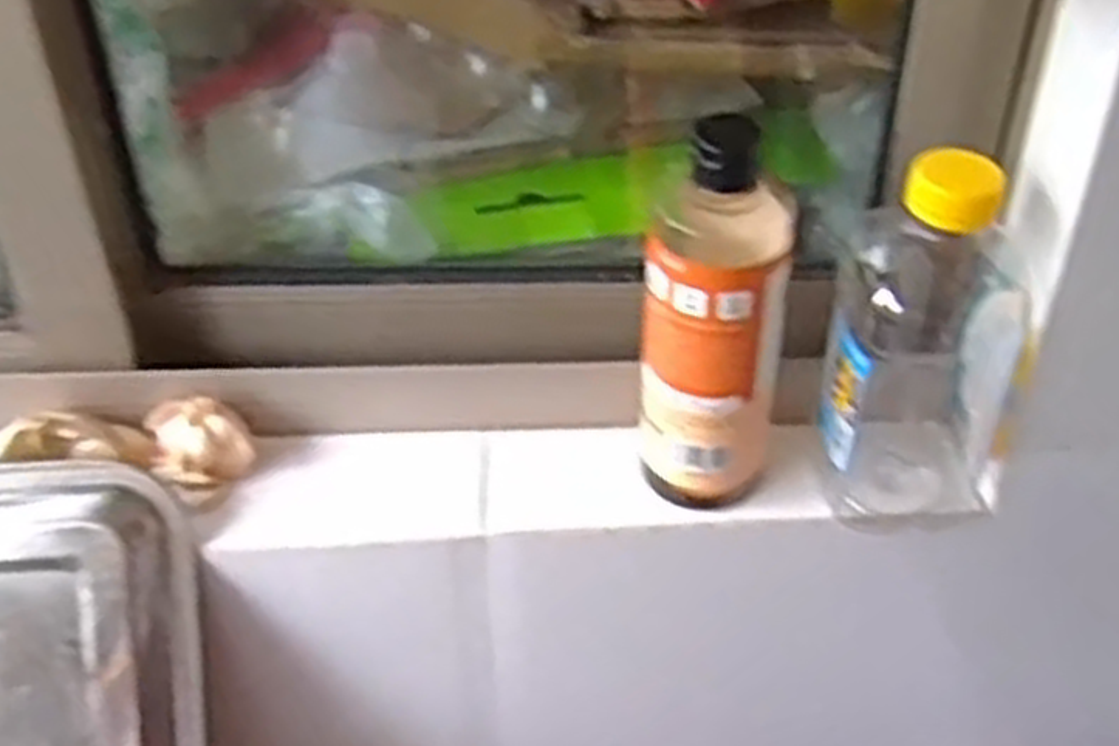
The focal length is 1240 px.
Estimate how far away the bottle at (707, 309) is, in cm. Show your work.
Endpoints: (737, 112), (684, 507)
True size ≈ 18.8 cm
Size in pixels = √((737 - 684)² + (507 - 112)²) = 399 px
Depth = focal length × true size / size in pixels = 1240 × 18.8 / 399 = 58.4 cm
